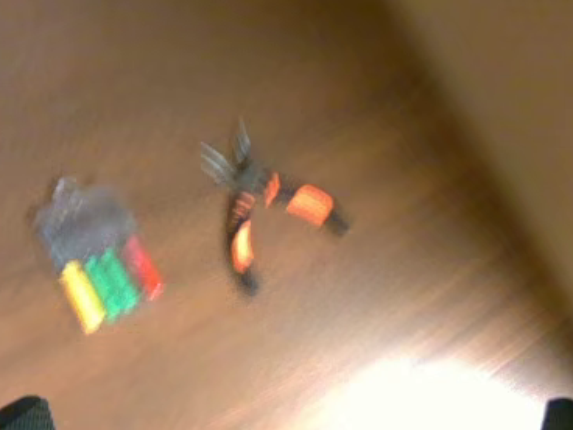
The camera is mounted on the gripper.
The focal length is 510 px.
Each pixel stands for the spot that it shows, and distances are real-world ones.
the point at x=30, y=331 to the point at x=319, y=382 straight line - 0.26 m
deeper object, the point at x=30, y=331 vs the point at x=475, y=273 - The point at x=475, y=273
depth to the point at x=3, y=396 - 0.42 m
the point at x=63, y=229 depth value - 0.46 m
